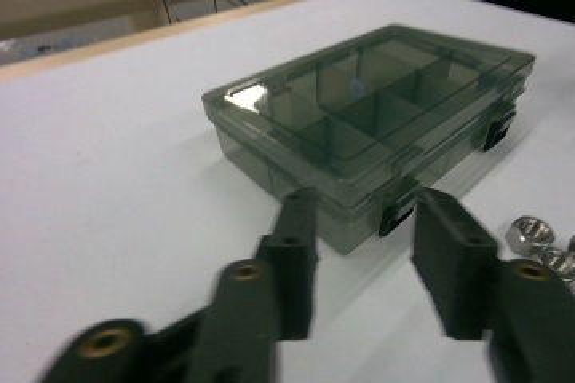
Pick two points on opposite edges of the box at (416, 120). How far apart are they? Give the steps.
Physical size: about 20.6 cm
Endpoints: (254, 181), (524, 81)
Apparent size = sqrt((524 - 254)^2 + (181 - 81)^2) = 288 px
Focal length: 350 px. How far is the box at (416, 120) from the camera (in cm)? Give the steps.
Distance = focal length * physical size / apparent size = 350 * 20.6 / 288 = 25.0 cm
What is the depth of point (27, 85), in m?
0.308
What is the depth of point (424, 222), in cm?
9.4
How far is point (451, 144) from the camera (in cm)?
21.0
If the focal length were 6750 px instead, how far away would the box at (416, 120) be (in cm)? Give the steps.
Distance = focal length * physical size / apparent size = 6750 * 20.6 / 288 = 482.8 cm
